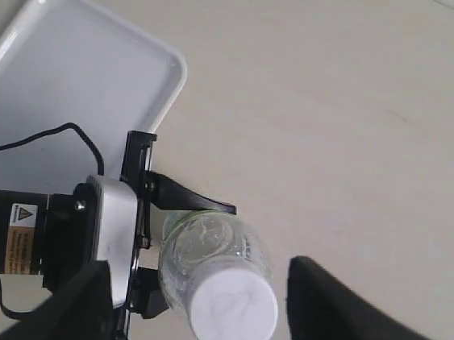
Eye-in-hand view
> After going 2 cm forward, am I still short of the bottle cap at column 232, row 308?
yep
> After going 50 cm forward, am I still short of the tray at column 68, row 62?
nope
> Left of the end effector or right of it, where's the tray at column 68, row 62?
I'd say left.
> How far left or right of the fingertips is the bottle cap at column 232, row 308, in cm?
It's 1.5 cm right.
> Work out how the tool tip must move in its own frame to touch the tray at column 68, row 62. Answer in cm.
It's 13.0 cm left, 4.0 cm up and 33.4 cm forward.
